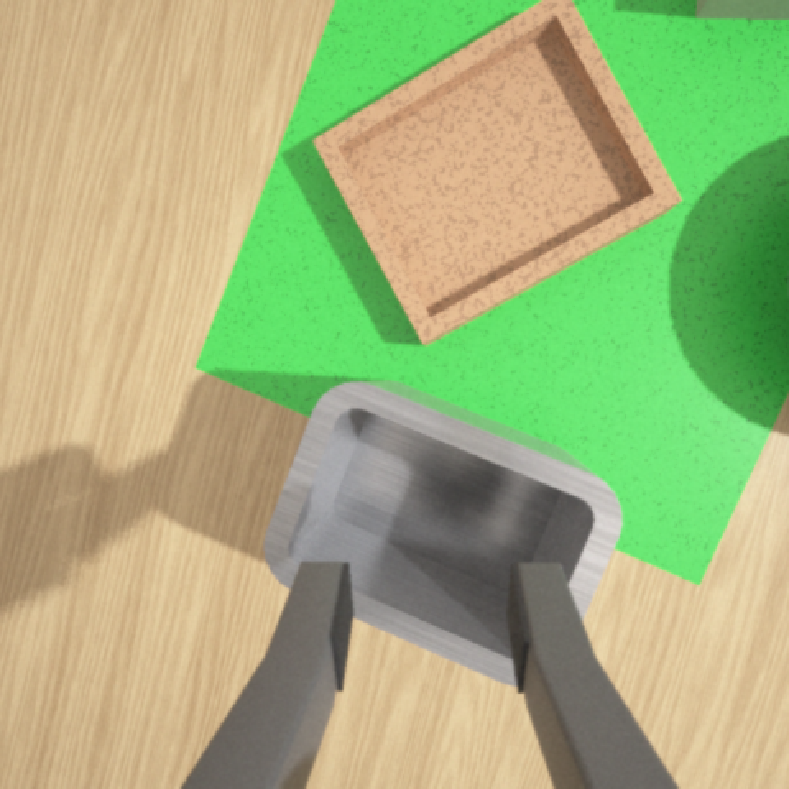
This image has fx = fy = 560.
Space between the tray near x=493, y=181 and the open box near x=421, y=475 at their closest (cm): 2.0
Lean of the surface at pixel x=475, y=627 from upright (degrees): 0
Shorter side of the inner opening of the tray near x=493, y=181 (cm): 8.3
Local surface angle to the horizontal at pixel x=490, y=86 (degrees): 0
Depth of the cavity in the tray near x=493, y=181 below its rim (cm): 1.0
